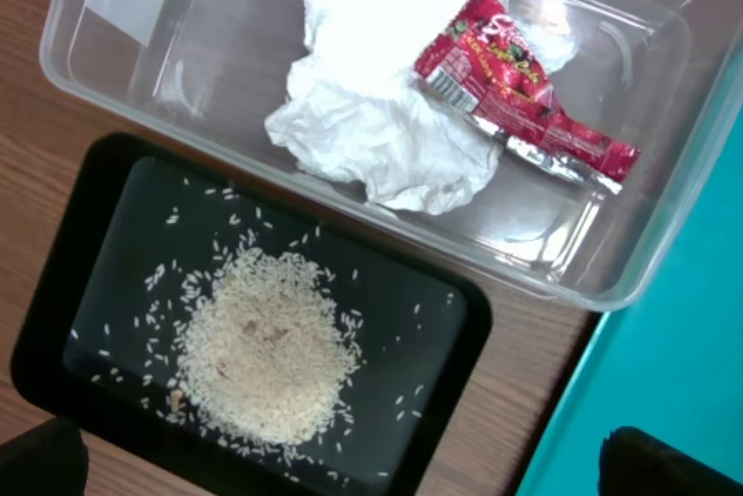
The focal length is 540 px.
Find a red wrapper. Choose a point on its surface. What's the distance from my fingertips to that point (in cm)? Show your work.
Where the fingertips would meet: pixel (341, 450), depth ≈ 9.5 cm
Red wrapper: pixel (479, 65), depth ≈ 31.3 cm
Forward = object depth - fingertip depth = 31.3 - 9.5 = 21.8 cm
Right of the fingertips ≈ 7.8 cm
Down from the fingertips ≈ -14.6 cm
Straight-line distance = √(forward² + right² + down²) = √(21.8² + 7.8² + (-14.6)²) = 27.4 cm
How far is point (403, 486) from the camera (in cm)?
35.9
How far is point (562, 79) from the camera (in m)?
0.336
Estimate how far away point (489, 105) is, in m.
0.313
